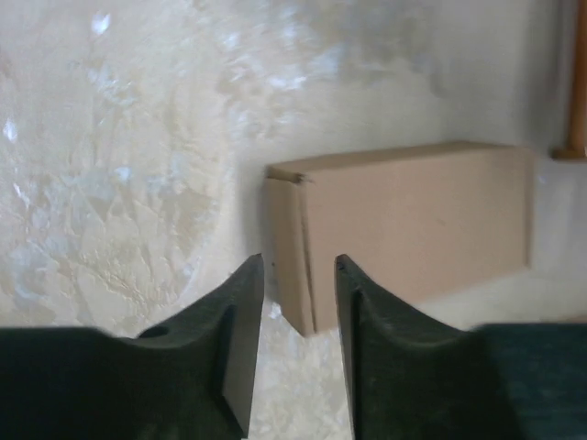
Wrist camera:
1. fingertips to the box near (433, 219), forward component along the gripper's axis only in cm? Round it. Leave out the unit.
6
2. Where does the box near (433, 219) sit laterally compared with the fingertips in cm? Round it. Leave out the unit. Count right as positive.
8
